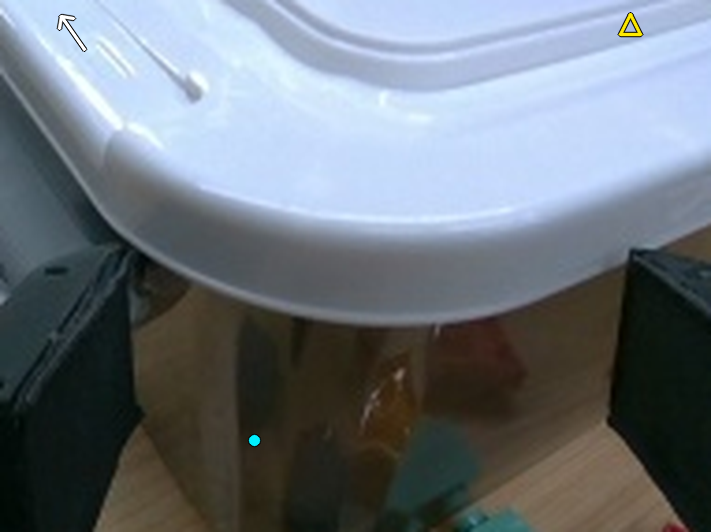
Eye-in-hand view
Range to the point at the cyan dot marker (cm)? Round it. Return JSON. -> {"value_cm": 15}
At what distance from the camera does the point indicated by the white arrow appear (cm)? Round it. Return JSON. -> {"value_cm": 11}
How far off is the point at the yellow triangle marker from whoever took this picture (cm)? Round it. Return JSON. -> {"value_cm": 12}
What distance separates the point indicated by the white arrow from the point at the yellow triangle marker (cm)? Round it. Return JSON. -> {"value_cm": 8}
